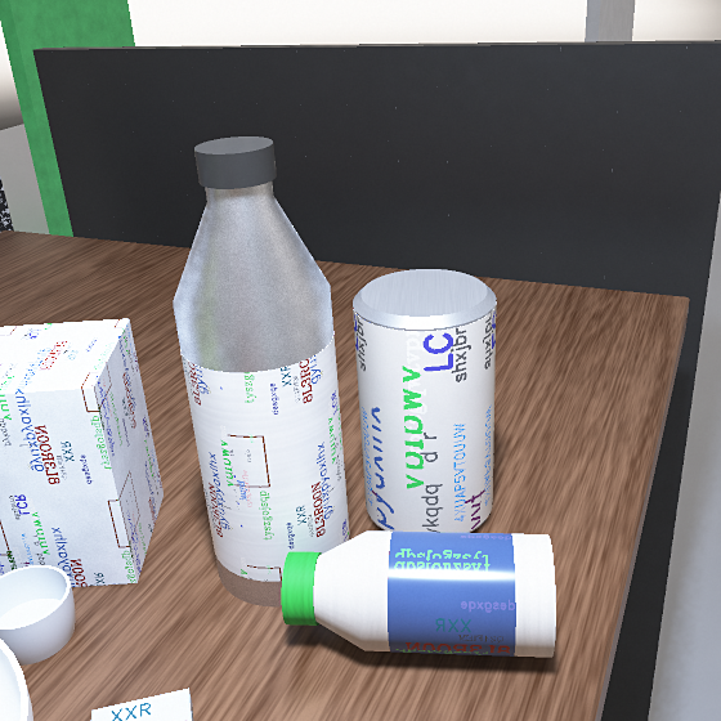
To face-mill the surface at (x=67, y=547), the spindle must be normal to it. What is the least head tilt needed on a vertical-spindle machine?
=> Approximately 90°
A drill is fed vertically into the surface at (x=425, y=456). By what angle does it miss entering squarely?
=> Approximately 90°
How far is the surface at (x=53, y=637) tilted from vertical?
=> Approximately 8°
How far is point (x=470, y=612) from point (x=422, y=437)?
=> Approximately 3.4 inches
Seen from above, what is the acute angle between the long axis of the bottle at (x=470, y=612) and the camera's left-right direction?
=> Approximately 6°
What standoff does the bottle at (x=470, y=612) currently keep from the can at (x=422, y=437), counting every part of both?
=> Approximately 1.3 inches
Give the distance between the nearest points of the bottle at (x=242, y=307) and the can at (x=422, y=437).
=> Approximately 0.6 inches
